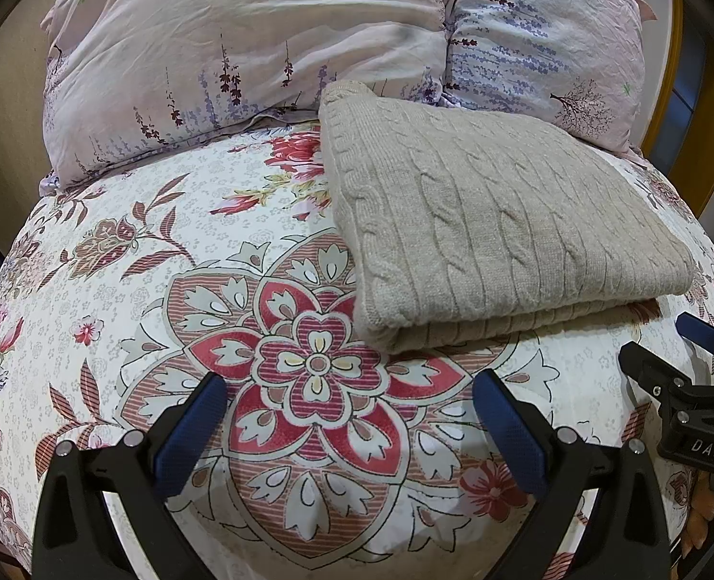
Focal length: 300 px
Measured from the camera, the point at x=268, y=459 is four inches away.
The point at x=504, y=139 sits five inches from the camera.
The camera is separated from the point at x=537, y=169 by five inches.
